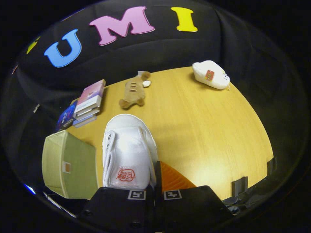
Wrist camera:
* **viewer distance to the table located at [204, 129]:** 32.3 centimeters
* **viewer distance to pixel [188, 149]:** 30.1 centimeters
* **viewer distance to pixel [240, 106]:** 32.7 centimeters
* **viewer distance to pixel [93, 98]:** 44.0 centimeters
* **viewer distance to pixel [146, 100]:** 47.2 centimeters
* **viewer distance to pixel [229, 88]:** 39.8 centimeters
